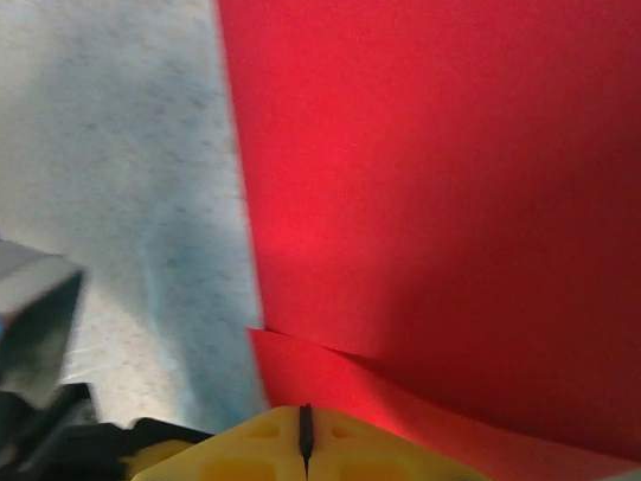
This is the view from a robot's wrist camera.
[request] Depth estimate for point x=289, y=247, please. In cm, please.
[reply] 12.2 centimetres
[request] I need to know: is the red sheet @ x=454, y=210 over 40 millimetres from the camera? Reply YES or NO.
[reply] YES
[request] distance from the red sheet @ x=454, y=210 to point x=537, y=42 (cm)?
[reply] 2.9 centimetres
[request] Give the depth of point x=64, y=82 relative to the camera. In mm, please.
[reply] 240 millimetres
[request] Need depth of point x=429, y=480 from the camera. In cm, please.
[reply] 6.2 centimetres
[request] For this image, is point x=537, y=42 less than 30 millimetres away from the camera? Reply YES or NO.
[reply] NO
